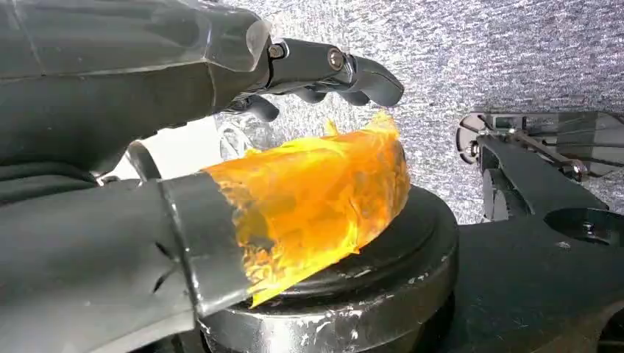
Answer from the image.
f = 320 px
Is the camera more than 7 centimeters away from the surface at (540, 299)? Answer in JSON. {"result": true}
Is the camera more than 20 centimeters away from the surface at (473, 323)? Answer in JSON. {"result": false}
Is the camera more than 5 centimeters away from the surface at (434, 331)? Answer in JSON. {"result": true}
